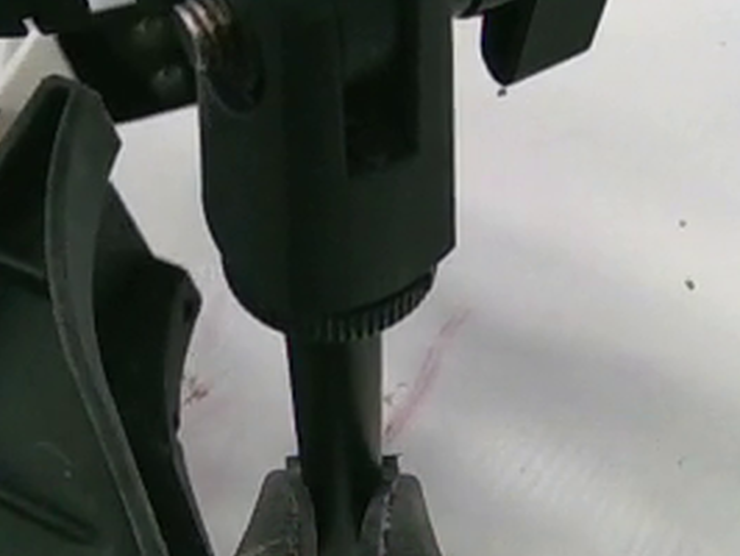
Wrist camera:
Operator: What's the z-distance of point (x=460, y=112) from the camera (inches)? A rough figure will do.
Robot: 17
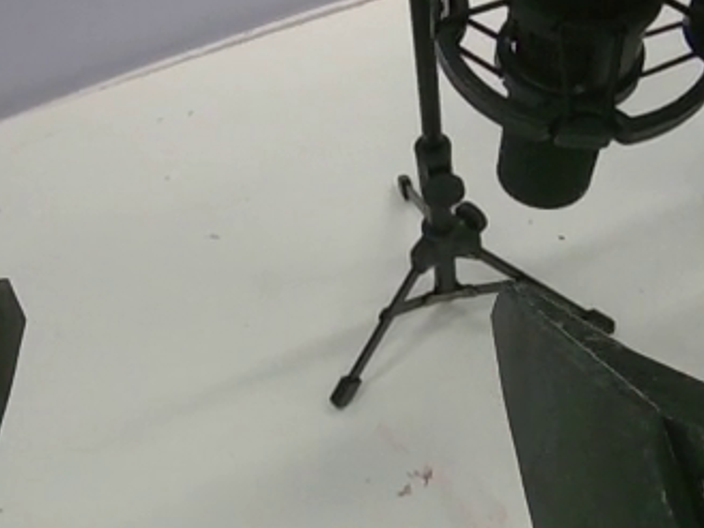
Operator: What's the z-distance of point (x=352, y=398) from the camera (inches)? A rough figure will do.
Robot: 21
